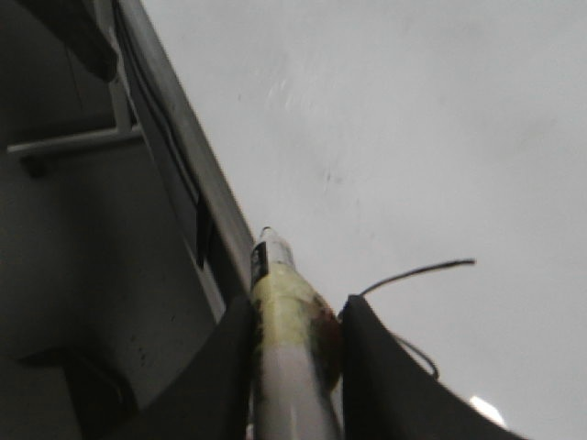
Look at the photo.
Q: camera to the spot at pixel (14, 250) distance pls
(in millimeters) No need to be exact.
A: Approx. 1184 millimetres
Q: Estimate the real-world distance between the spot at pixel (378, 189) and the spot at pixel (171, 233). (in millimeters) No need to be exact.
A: Approx. 1084 millimetres
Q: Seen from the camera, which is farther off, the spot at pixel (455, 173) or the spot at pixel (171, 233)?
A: The spot at pixel (171, 233)
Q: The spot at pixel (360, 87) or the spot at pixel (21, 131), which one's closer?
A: The spot at pixel (360, 87)
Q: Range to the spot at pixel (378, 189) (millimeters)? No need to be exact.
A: Approx. 263 millimetres
